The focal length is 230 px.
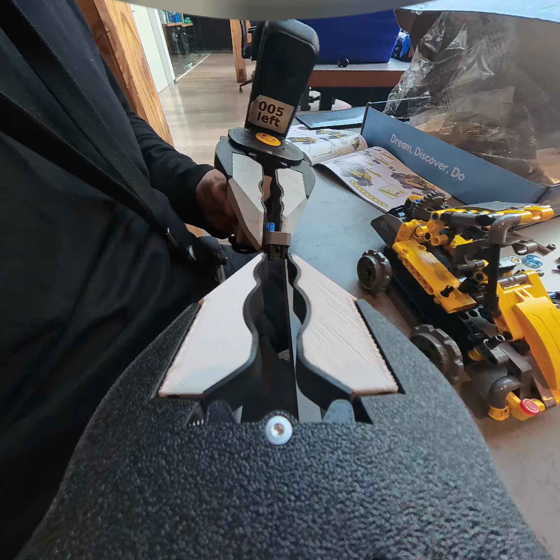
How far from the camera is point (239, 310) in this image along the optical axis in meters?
0.091

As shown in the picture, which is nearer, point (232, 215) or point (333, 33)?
point (232, 215)

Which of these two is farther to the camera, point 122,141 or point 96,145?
point 122,141

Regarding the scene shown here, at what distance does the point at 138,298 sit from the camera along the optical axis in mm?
184

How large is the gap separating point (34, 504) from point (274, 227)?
215mm

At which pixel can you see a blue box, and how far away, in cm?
(439, 157), 33.4 cm

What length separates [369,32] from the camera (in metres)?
0.583

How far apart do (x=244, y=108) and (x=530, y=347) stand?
380.4 cm

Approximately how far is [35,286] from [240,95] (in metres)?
4.401

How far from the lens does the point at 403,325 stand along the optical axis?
0.200 m

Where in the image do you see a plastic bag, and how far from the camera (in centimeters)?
(485, 91), 34.5 centimeters

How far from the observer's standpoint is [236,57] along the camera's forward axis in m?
3.673

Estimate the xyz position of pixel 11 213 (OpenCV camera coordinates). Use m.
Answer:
(-0.148, -0.036, 0.129)

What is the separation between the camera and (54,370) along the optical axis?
0.129 m

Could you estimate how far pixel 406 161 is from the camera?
1.271ft

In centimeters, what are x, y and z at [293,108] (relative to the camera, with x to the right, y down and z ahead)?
(1.3, -15.9, 21.9)

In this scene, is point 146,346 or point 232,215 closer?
point 146,346

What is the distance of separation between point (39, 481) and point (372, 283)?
0.841 ft

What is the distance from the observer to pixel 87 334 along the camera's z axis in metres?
0.148

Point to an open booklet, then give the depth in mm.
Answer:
(379, 175), 366 mm
